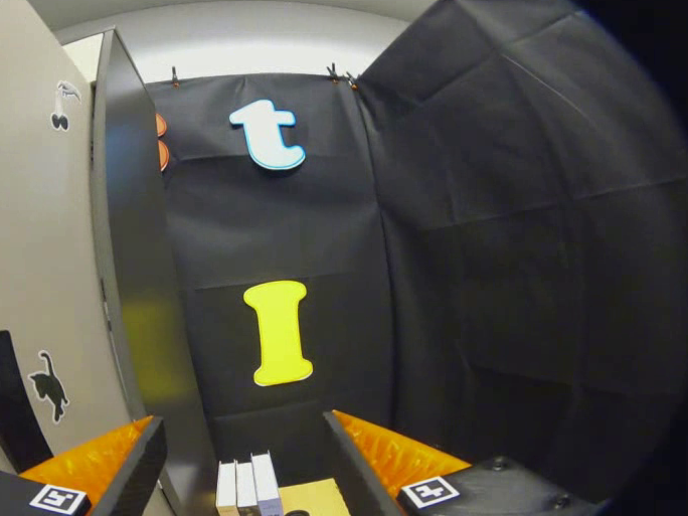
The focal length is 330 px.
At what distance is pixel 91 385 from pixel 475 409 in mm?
823

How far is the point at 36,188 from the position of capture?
15.7 centimetres

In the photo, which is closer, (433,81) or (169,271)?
(169,271)

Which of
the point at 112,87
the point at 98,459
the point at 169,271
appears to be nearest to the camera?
the point at 98,459

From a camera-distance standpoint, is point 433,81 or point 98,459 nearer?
point 98,459

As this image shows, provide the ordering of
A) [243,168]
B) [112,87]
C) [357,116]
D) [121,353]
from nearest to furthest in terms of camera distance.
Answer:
[121,353] → [112,87] → [243,168] → [357,116]

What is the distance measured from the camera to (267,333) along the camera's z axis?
79.1 centimetres

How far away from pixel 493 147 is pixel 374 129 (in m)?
0.462

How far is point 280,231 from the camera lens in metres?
0.838

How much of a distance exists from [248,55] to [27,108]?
1.014m

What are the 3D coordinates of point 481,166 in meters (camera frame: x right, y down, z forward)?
(0.330, -0.229, 0.663)

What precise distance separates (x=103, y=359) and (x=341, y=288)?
2.315 ft

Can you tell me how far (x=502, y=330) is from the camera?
2.140ft

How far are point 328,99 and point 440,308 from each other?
81.9cm

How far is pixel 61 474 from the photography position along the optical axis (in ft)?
0.162

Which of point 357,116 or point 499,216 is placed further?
point 357,116

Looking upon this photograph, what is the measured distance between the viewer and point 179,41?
2.596ft

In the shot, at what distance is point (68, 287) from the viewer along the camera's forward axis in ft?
0.641

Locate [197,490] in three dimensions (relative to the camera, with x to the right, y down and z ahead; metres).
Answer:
(-0.192, 0.426, 0.348)

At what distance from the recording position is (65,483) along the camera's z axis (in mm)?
46

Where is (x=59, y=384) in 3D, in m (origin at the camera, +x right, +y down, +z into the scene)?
(-0.196, 0.107, 0.146)

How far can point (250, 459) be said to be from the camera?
0.484m

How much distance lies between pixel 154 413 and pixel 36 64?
1.483ft
